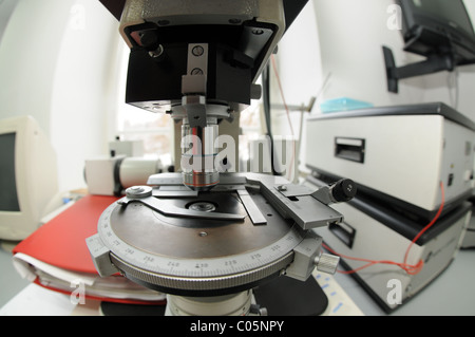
As the crow flies, the electrical wire near <287, 114> to the red cable near <401, 265> is 40.3 centimeters.
The photo places the spot at pixel <109, 1> at a depth of 22.0 centimeters.
In camera coordinates, the electrical wire near <287, 114> has a depth of 56.7 centimeters.
The scene depth at the red cable near <401, 265> is 34.1 centimeters.
The distance between the lens and the spot at pixel <421, 24> is 42.6 centimeters.
The range from the camera to the spot at pixel <172, 38> is 21.6 centimeters.
